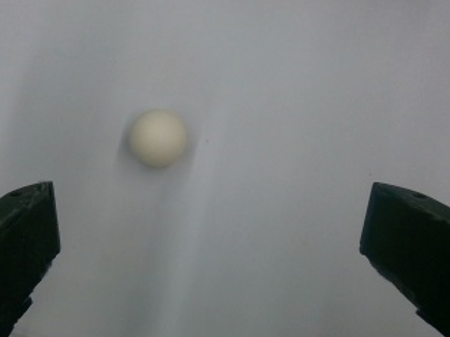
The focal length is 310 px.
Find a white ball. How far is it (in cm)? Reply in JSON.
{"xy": [158, 134], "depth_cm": 20.7}
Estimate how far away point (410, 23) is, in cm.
25.3
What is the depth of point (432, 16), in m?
0.253
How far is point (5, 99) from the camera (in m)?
0.254
